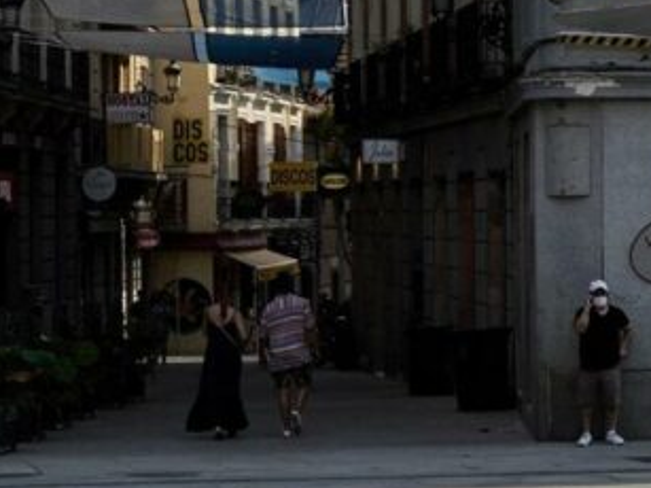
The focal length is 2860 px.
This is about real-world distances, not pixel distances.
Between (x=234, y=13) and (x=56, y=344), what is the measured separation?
5175 millimetres

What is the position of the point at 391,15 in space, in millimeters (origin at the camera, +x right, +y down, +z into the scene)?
(1006, -3496, 43860)

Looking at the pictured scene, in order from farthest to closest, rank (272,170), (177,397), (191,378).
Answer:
(272,170)
(191,378)
(177,397)

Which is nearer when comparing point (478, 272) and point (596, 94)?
point (596, 94)

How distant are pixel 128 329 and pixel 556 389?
45.8 feet

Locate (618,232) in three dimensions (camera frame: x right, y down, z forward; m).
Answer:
(2.73, -0.11, 26.62)

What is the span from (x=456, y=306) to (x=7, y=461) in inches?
555

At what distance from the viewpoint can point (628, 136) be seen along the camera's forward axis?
2653cm

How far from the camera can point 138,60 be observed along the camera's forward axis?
61.5m

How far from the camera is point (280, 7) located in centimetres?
3292

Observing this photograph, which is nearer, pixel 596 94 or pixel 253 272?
pixel 596 94

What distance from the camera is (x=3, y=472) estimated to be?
2303 centimetres

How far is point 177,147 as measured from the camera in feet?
224

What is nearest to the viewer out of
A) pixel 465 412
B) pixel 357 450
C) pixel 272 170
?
pixel 357 450

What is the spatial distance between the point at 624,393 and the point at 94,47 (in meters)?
10.2

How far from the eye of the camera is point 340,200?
58104 mm

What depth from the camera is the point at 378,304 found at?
159 ft

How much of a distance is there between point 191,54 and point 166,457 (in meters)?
8.39

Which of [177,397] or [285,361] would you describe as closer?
[285,361]

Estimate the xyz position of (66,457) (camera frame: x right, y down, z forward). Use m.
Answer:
(-2.24, 1.85, 25.09)

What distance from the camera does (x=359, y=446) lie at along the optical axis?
26.2 m

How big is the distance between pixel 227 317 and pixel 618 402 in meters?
4.56

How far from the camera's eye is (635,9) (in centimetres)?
1239
